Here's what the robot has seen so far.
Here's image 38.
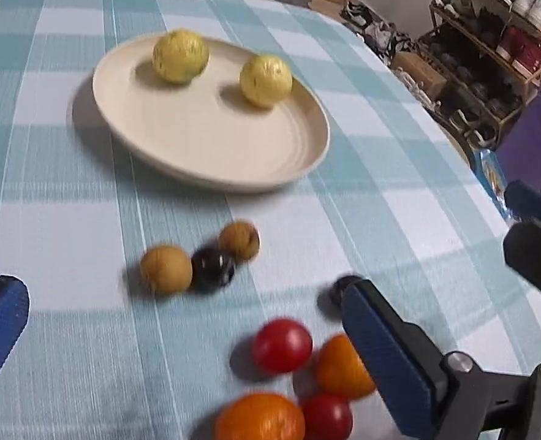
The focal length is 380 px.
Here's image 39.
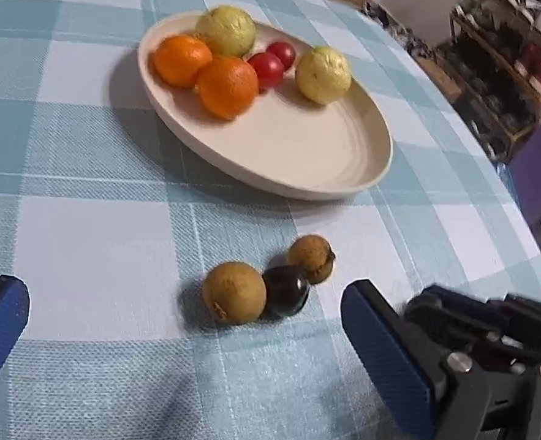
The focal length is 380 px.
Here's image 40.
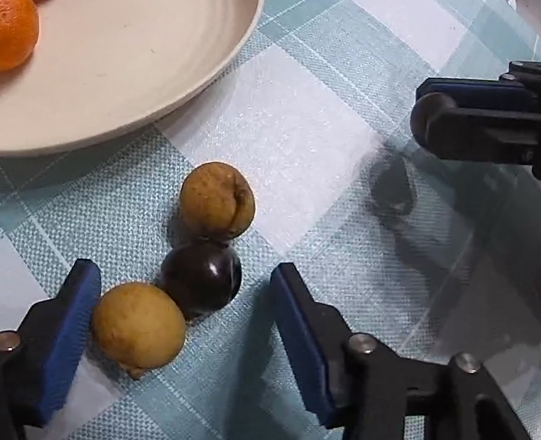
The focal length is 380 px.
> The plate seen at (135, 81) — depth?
14.8 cm
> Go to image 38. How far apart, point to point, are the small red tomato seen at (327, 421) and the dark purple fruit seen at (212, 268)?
10.6 cm
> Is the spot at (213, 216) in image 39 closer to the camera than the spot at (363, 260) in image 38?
yes
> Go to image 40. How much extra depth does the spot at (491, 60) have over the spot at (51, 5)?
8.0 cm
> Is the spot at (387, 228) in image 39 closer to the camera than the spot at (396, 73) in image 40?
no
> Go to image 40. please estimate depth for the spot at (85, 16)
15.3 cm
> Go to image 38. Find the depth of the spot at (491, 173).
102.4 cm
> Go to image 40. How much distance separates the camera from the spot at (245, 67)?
16.9 cm
